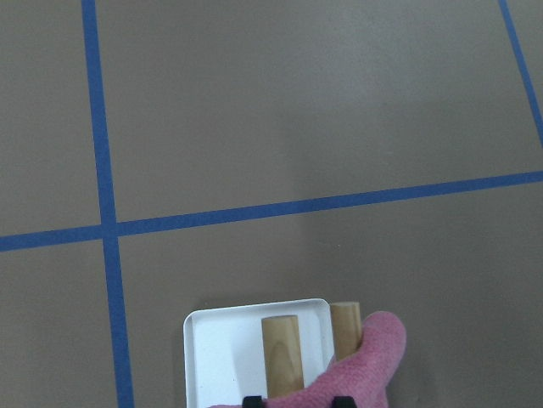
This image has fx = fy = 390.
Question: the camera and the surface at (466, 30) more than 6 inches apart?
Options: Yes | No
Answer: Yes

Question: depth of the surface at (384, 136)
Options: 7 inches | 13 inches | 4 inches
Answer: 13 inches

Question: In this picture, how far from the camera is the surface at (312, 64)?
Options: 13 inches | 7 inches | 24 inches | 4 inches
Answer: 13 inches

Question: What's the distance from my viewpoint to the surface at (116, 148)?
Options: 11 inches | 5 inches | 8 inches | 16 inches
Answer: 11 inches

